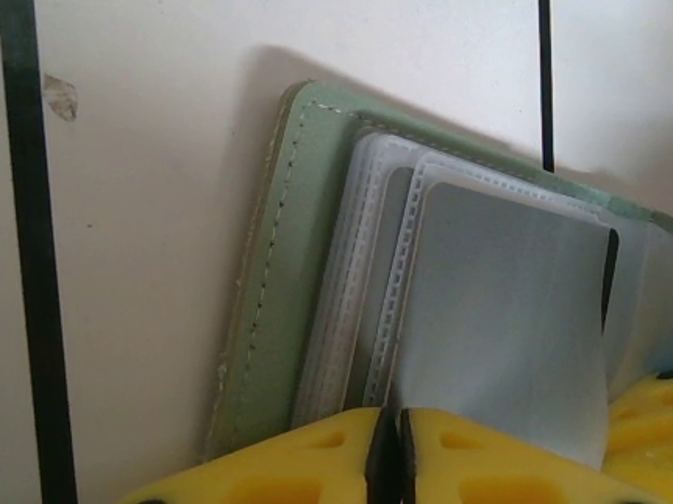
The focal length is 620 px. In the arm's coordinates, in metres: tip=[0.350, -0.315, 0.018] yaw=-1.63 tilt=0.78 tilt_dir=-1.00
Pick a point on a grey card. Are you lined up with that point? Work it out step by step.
Grey card: at (500, 344)
Spot straight below the gripper: (390, 435)
Offset right in the image ≈ 0.023 m
Offset up in the image ≈ 0.010 m
Image right, in the arm's axes = (cos(yaw), sin(yaw)) = (cos(-1.63), sin(-1.63)) = (-0.059, -0.998)
Image up, in the arm's axes = (-sin(yaw), cos(yaw)) = (0.998, -0.059)
Move = offset right * image right + offset up * image up = 0.023 * (-0.059, -0.998) + 0.010 * (0.998, -0.059) = (0.009, -0.024) m
Target = tip + move = (0.350, -0.315) + (0.009, -0.024) = (0.359, -0.339) m
Length of the move = sqrt(0.009^2 + (-0.024)^2) = 0.026 m
Lined up (within 0.02 m)? 0.026 >= 0.02, so no
